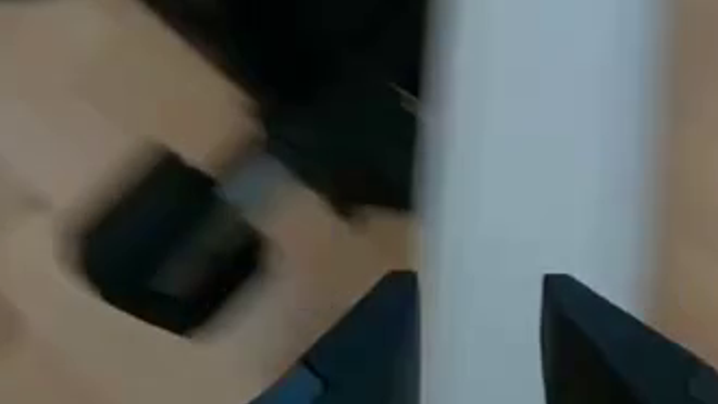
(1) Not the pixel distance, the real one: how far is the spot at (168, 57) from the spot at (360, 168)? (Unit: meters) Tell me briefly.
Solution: It's about 0.18 meters.
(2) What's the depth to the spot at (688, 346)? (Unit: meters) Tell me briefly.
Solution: 0.23 meters from the camera.
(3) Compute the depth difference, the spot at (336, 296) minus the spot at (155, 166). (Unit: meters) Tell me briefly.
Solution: The spot at (336, 296) is farther by 0.08 meters.
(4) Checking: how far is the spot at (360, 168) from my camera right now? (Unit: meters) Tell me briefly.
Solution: Maybe 0.20 meters.
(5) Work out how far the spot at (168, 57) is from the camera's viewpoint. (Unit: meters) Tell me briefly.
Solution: Approximately 0.35 meters.
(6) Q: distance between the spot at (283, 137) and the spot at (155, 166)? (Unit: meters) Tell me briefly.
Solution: About 0.04 meters.
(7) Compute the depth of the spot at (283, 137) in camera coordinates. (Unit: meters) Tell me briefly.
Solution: It's about 0.21 meters away.
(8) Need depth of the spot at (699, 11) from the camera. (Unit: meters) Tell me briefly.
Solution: It's roughly 0.28 meters from the lens.
